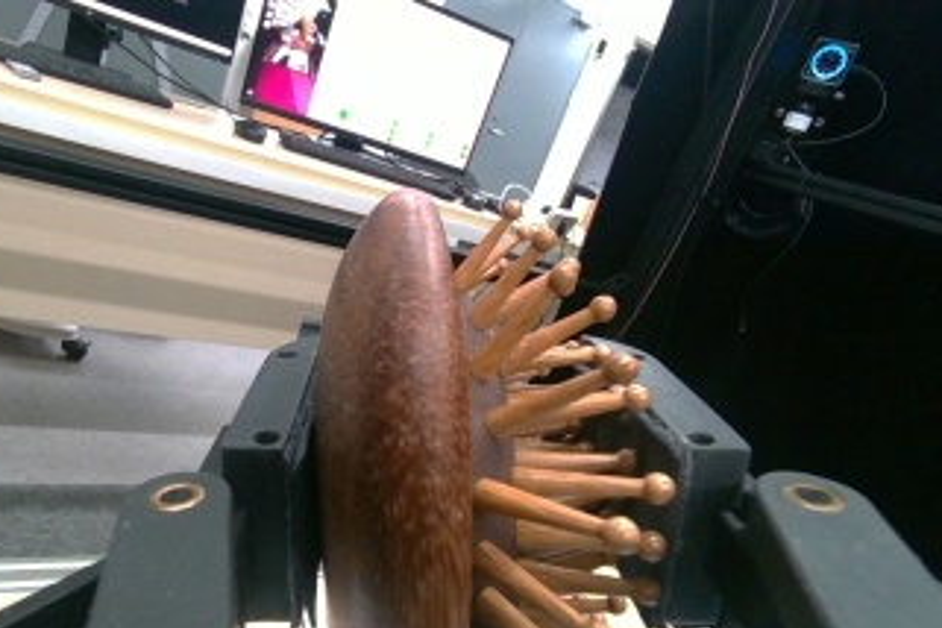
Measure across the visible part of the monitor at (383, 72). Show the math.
Physical span: about 59.2 cm
Edges: (257, 41), (487, 99)
Span in the image = sqrt((487 - 257)^2 + (99 - 41)^2) = 237 px
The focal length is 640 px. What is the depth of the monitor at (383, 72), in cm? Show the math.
Depth = focal length * physical span / span in the image = 640 * 59.2 / 237 = 159.9 cm
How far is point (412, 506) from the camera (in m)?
0.070
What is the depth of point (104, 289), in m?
1.231
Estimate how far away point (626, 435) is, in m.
0.093
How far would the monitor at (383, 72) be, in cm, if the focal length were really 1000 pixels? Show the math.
Depth = focal length * physical span / span in the image = 1000 * 59.2 / 237 = 249.8 cm
